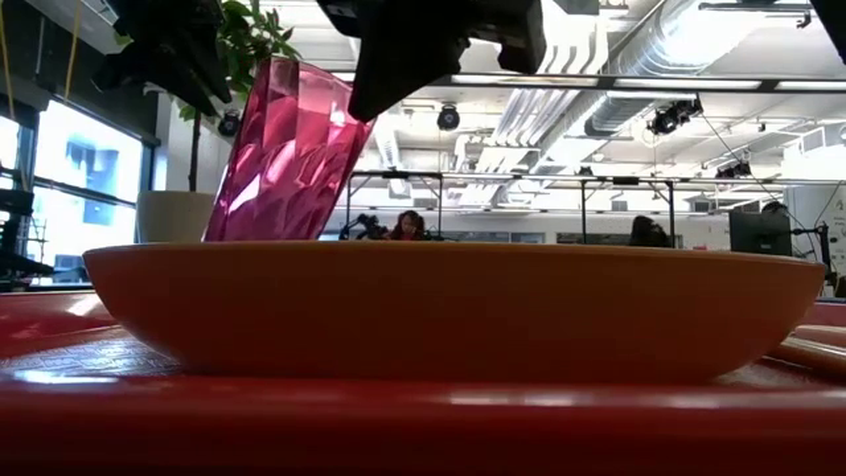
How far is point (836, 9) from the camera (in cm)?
37.0
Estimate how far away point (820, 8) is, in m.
0.379
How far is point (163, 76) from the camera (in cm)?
41.8
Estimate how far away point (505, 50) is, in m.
0.298
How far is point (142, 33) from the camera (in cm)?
42.3
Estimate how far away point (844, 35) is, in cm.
37.3
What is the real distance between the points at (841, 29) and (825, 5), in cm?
2.5
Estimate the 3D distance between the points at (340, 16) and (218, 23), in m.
0.149
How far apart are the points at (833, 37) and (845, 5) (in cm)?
2.6
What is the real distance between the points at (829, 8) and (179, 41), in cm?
57.5
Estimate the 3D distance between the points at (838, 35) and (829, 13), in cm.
2.0
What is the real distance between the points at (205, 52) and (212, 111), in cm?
5.7
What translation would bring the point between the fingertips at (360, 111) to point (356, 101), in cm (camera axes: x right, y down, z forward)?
-0.2, -0.6, -0.4
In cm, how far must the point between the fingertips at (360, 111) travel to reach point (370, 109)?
0.8
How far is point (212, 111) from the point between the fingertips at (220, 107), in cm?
1.1
